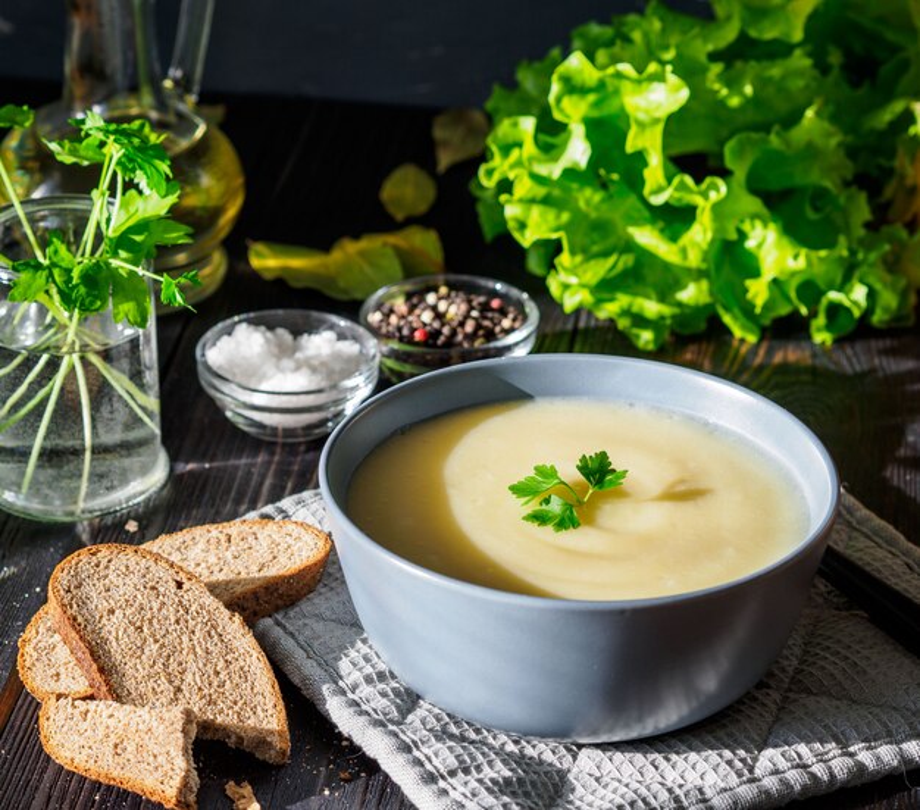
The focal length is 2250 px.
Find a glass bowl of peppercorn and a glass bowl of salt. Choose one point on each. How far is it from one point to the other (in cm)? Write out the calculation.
Glass bowl of peppercorn: at (448, 322), depth ≈ 90.8 cm
Glass bowl of salt: at (287, 371), depth ≈ 85.6 cm
Difference in the image plane ≈ 6.5 cm
Depth difference = 90.8 - 85.6 = 5.2 cm
Distance = sqrt(difference in the image plane^2 + depth difference^2) = sqrt(6.5^2 + 5.2^2) = 8.3 cm
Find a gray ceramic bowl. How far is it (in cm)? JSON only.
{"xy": [576, 637], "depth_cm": 62.4}
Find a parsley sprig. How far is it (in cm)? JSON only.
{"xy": [569, 497], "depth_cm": 68.5}
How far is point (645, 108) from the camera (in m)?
0.878
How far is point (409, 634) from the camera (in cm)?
65.4
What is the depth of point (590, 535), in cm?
67.2
